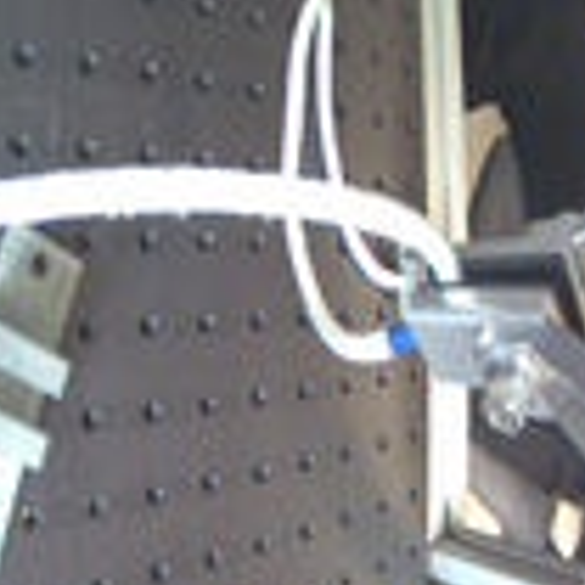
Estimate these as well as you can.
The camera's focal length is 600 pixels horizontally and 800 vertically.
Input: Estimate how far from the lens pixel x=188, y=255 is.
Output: 25 cm.
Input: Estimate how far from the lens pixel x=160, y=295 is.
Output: 24 cm.
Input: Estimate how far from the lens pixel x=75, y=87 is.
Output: 22 cm.
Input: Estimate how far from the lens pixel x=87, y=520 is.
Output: 22 cm.
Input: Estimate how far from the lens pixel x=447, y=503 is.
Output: 35 cm.
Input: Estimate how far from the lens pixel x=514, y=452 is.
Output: 86 cm.
